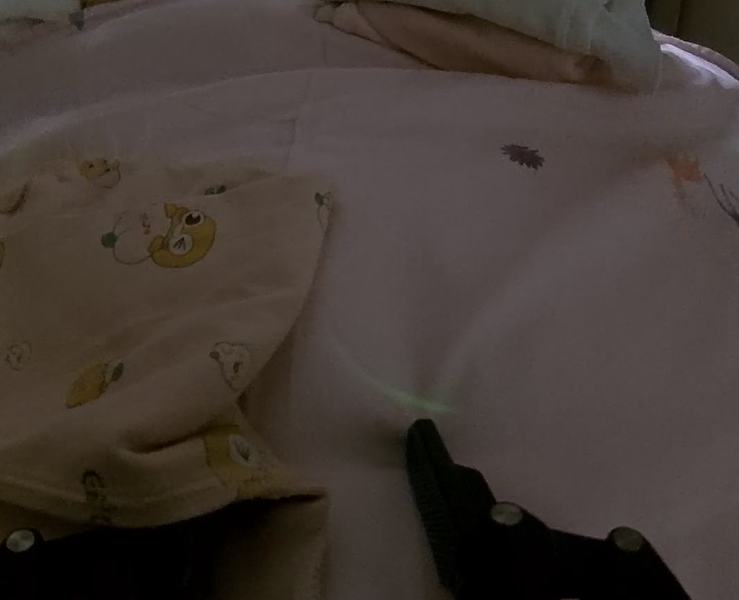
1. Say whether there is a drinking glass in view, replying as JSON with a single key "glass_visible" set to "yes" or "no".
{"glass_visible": "no"}
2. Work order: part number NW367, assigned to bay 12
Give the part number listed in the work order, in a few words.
Part number NW367
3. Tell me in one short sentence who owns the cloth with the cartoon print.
The photo can't tell me who owns it.
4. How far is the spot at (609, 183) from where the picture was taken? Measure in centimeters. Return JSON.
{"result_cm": 18.8}
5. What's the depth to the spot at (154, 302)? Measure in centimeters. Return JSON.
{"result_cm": 12.0}
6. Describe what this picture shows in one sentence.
A dim view shows black gripper fingers over a pale pinkish sheet, with a tan cloth printed with cartoon animals on the left and more folded fabric at the top.
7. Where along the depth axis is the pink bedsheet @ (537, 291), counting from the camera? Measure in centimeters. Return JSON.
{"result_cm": 13.6}
